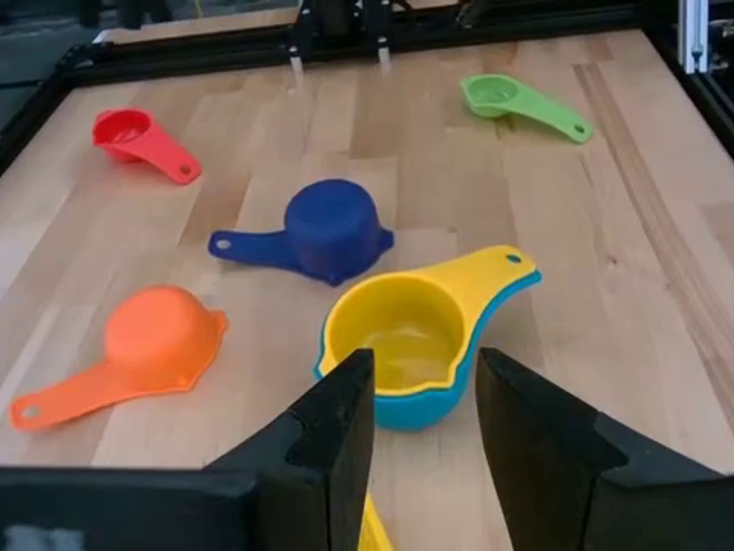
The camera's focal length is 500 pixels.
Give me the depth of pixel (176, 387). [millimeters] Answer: 331
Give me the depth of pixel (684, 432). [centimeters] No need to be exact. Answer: 27
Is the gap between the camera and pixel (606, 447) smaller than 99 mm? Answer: yes
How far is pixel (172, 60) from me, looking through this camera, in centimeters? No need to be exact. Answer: 64
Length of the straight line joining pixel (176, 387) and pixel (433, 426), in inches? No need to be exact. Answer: 7
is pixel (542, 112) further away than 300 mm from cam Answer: yes
